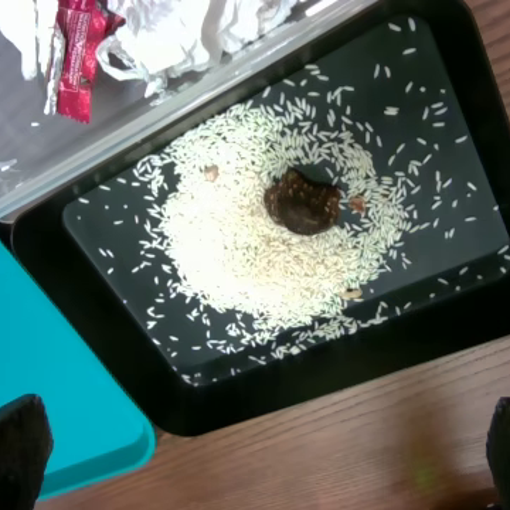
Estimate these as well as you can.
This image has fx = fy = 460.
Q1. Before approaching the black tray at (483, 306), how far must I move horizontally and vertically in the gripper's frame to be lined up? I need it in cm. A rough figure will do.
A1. right: 13 centimeters; down: 8 centimeters

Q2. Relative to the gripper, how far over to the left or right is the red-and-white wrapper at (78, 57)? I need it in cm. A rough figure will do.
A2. left: 9 centimeters

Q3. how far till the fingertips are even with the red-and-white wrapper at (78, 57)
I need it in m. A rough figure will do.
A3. 0.17 meters

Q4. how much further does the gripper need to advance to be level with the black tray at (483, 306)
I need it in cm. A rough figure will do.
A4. 17 centimeters

